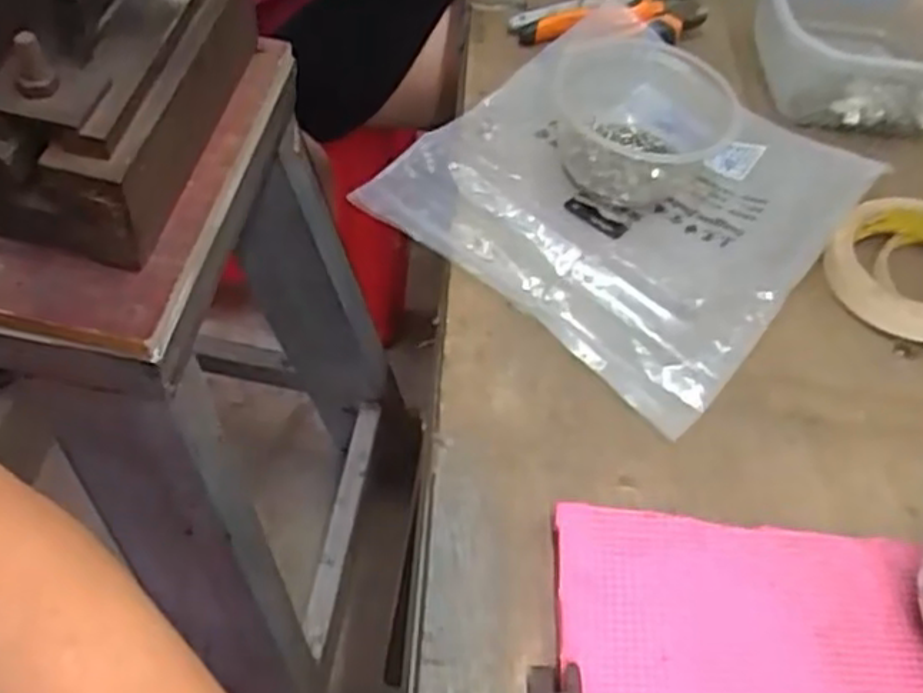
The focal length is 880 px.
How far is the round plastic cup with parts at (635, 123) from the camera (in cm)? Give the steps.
Edges: (555, 121), (739, 121)
True size ≈ 12.0 cm
Size in pixels = 739 − 555 = 184 px
Depth = focal length × true size / size in pixels = 880 × 12.0 / 184 = 57.4 cm
